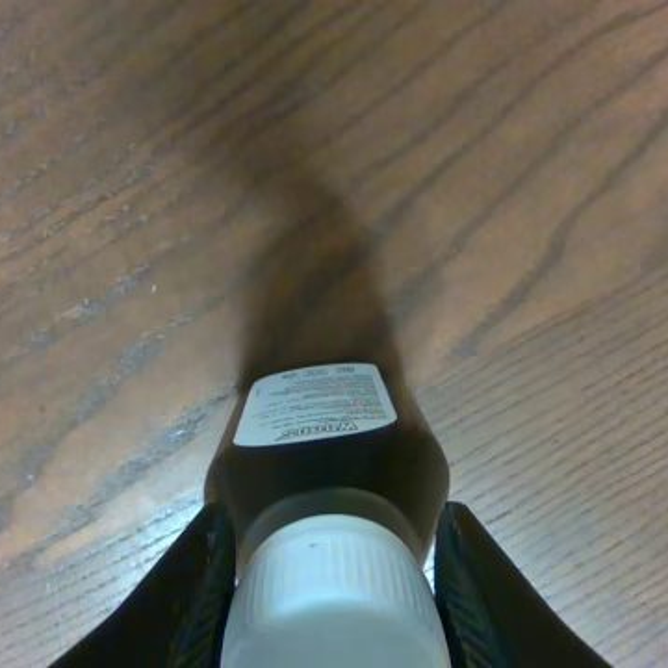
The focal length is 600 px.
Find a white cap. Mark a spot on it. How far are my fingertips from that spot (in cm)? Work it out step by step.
Where the fingertips would meet: pixel (336, 552), depth ≈ 9.5 cm
White cap: pixel (333, 602), depth ≈ 7.2 cm
Ahead = object depth − fingertip depth = 7.2 − 9.5 = -2.3 cm
Right of the fingertips ≈ 0.0 cm
Down from the fingertips ≈ -0.2 cm
Distance = √(ahead² + right² + down²) = √((-2.3)² + 0.0² + (-0.2)²) = 2.3 cm
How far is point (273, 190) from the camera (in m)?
0.17
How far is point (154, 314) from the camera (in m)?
0.17
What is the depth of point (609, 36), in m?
0.17
